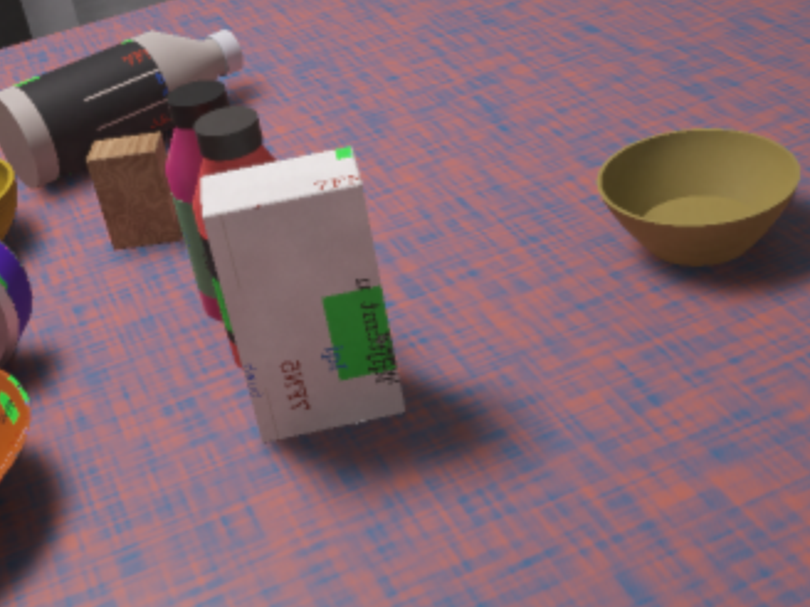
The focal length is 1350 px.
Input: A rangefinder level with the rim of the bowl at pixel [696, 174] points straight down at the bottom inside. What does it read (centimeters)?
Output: 3.1
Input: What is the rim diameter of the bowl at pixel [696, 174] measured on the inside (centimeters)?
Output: 9.8
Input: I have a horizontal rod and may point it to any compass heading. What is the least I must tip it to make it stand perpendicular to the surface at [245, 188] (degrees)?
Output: 90
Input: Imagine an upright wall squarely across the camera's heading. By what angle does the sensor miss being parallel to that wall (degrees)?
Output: 33
